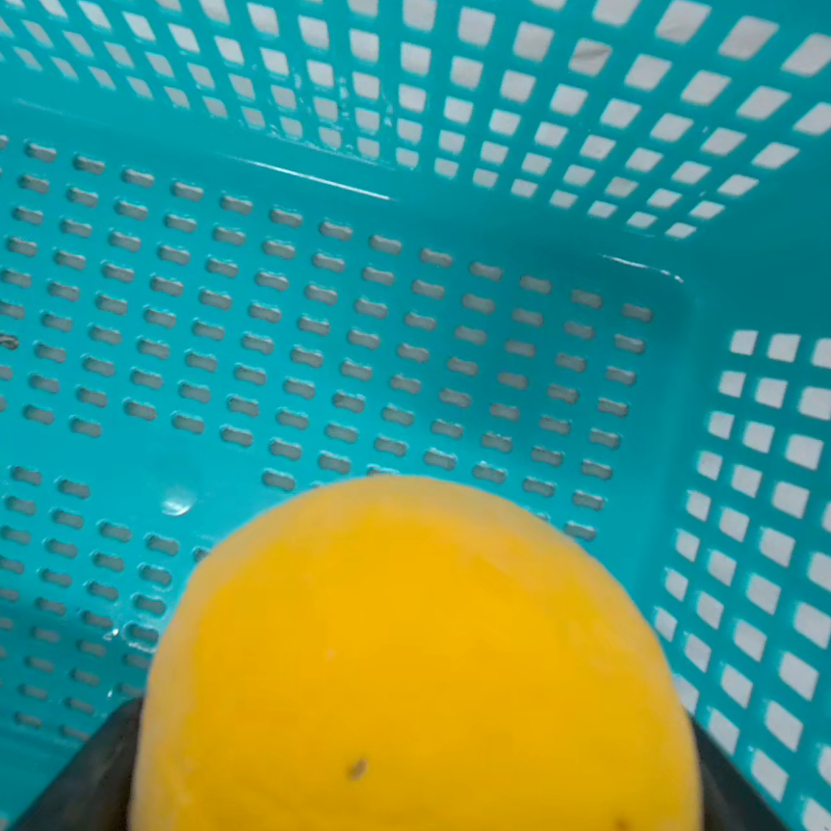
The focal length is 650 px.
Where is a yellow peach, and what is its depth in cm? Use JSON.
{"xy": [411, 715], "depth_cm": 6.4}
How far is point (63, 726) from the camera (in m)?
0.202
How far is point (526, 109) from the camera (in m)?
0.135
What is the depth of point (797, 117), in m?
0.117
